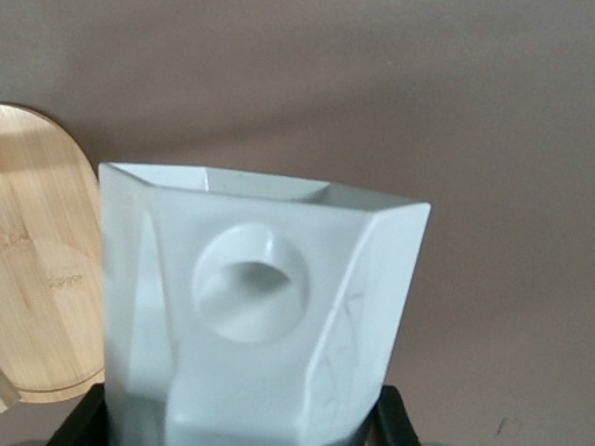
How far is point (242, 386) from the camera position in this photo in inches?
4.24

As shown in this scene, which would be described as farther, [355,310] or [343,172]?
[343,172]

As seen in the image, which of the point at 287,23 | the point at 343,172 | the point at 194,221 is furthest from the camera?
the point at 343,172

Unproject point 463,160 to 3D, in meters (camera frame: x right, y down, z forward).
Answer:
(0.129, -0.049, 0.419)

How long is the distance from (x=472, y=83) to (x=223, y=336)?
355 mm

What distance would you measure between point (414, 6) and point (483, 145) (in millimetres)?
120

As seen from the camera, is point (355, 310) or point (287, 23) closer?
point (355, 310)

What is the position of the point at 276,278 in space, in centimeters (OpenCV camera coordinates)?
(-0.4, 1.1, 10.7)

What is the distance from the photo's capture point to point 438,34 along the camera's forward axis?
1.269 feet

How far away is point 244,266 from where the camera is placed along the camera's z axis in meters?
0.11

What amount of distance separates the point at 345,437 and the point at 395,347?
33.6cm

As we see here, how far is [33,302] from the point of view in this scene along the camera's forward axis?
363 mm

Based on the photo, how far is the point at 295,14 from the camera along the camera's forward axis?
0.36 m

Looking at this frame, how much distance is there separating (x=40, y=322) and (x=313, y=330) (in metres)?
0.32

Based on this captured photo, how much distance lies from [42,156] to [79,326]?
0.410 feet

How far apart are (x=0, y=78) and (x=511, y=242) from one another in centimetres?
40.3

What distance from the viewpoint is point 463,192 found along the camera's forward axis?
427 mm

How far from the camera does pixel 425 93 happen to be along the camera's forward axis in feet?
1.30

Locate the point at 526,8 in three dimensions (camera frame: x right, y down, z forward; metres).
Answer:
(0.169, -0.159, 0.397)

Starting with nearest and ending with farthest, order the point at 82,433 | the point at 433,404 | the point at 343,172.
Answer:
the point at 82,433
the point at 343,172
the point at 433,404

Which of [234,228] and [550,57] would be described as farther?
[550,57]

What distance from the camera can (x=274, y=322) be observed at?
0.353 ft

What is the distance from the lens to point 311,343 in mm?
108
